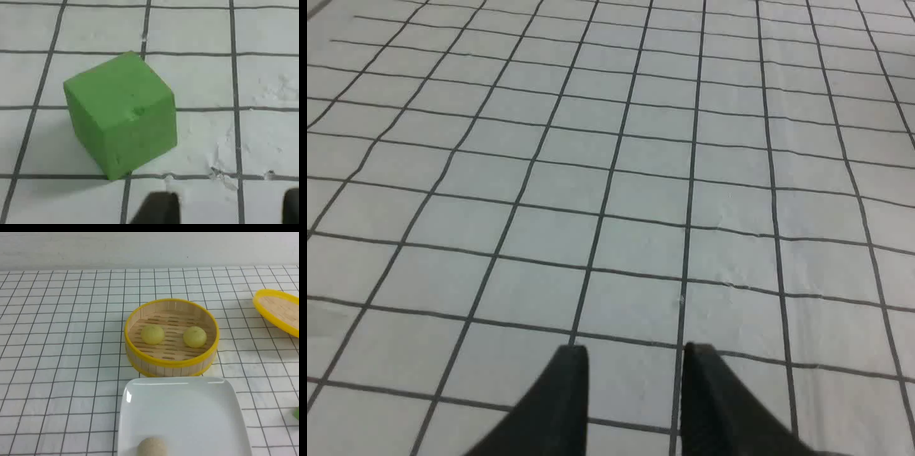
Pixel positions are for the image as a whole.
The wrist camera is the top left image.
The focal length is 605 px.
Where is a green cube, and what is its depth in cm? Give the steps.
Position in the image: (121, 114)
Opposite edges: (97, 65), (150, 160)
Size in pixels = sqrt((150 - 97)**2 + (160 - 65)**2) = 109 px
True size ~ 4.8 cm
Depth = focal length * true size / size in pixels = 605 * 4.8 / 109 = 26.6 cm
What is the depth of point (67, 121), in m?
0.289
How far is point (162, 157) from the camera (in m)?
0.274
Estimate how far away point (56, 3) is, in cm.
35.5
